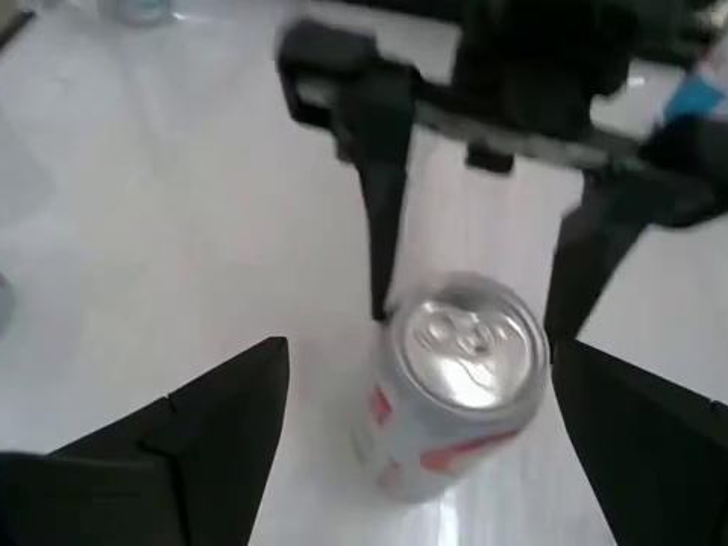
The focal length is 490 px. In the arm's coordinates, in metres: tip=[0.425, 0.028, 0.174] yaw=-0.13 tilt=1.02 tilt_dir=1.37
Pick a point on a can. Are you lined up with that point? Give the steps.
Can: at (455, 381)
Spot straight below the gripper: (360, 521)
Error right in the image: about 0.017 m
Error up in the image: about 0.014 m
Image right, in the arm's axes = (cos(yaw), sin(yaw)) = (cos(-0.13), sin(-0.13)) = (0.992, -0.130)
Image up, in the arm's axes = (-sin(yaw), cos(yaw)) = (0.130, 0.992)
Move = error right * image right + error up * image up = 0.017 * (0.992, -0.130) + 0.014 * (0.130, 0.992) = (0.019, 0.012) m
Goal = tip + move = (0.425, 0.028) + (0.019, 0.012) = (0.444, 0.040) m
Distance to move = sqrt(0.019^2 + 0.012^2) = 0.022 m
Lined up (within 0.02 m)? 0.022 >= 0.02, so no
